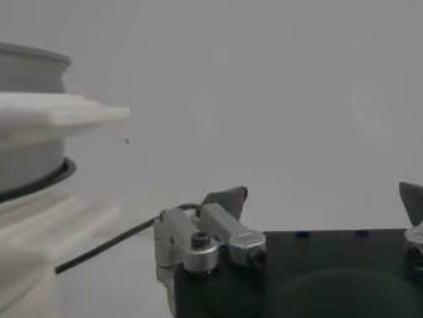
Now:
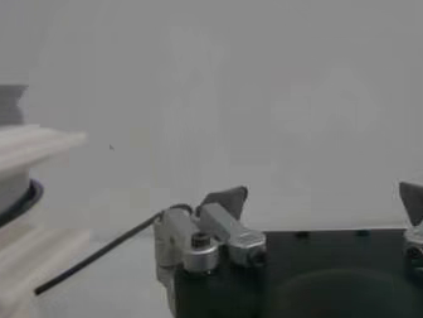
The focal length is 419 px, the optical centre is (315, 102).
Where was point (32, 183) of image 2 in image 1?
[65, 160]
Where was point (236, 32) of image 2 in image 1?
[260, 38]
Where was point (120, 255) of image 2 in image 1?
[126, 251]
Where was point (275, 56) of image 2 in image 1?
[296, 65]
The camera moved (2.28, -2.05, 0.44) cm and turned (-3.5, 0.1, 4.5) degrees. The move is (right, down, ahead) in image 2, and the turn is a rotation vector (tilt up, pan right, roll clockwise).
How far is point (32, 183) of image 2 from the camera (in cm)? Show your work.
Match in image 1: (65, 160)
Lens distortion: small
Without the rotation = (65, 160) rotated by (3.5, -0.1, -4.5) degrees = (70, 153)
Parallax in x = 70 − 32 = 38 px
Pixels from centre = 70 − 315 = -245 px
Depth = (focal length × move right − pixels from centre × move ahead) / parallax = (419 × 2.28 − (-245) × 0.44) / 38 = (955.32 − (-107.8)) / 38 = 1063.12 / 38 = 28.0 cm
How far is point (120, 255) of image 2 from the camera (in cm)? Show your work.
Match in image 1: (126, 251)
Lens distortion: small
Without the rotation = (126, 251) rotated by (3.5, -0.1, -4.5) degrees = (140, 237)
Parallax in x = 140 − 120 = 20 px
Pixels from centre = 140 − 315 = -175 px
Depth = (focal length × move right − pixels from centre × move ahead) / parallax = (419 × 2.28 − (-175) × 0.44) / 20 = (955.32 − (-77)) / 20 = 1032.32 / 20 = 51.6 cm
